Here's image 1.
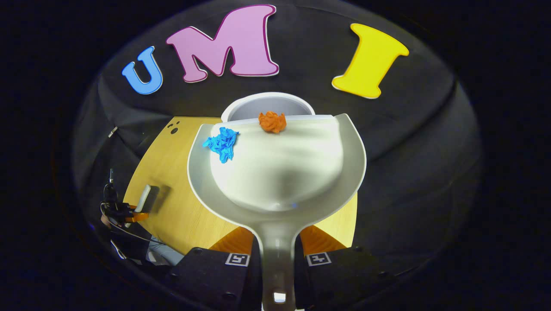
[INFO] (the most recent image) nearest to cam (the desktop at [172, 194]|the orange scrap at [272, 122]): orange scrap
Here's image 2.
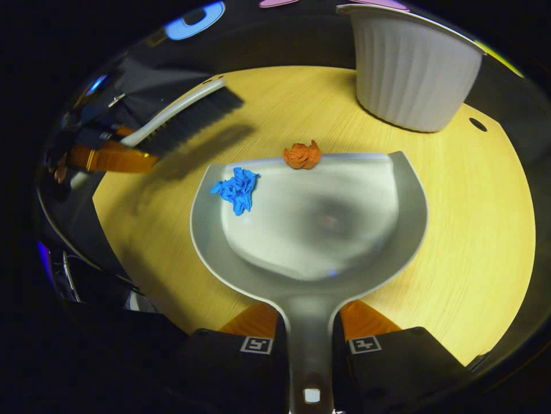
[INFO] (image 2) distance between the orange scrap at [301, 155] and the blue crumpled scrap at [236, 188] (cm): 7.1
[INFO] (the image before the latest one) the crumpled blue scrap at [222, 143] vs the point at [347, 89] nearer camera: crumpled blue scrap at [222, 143]
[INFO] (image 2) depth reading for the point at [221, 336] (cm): 6.6
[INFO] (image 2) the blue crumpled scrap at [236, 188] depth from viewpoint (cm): 17.3
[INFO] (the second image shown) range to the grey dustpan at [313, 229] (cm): 15.1
